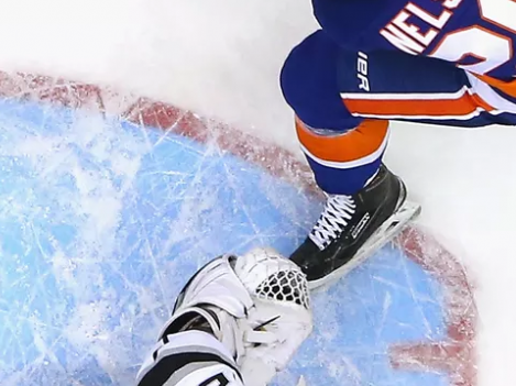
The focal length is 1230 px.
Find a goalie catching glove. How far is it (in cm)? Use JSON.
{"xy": [249, 311], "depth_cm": 257.3}
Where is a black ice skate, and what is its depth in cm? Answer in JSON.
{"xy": [354, 228], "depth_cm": 286.3}
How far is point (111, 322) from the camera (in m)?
2.923
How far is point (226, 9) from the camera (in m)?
3.039
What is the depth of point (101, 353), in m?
2.911
